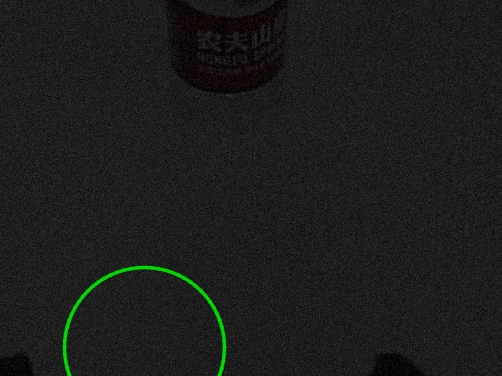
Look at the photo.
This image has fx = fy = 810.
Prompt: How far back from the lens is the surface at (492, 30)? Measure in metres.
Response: 0.504 m

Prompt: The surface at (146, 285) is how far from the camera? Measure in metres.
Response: 0.385 m

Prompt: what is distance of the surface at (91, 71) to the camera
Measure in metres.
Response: 0.475 m

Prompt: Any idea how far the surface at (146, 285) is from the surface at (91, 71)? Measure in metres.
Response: 0.153 m

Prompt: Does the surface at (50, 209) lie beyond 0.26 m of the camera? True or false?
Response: true

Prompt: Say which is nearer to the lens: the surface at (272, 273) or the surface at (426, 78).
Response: the surface at (272, 273)

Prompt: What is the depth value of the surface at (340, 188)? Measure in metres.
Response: 0.426 m

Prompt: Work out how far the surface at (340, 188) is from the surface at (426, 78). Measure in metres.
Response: 0.099 m

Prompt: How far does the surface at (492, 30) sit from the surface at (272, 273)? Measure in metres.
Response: 0.222 m

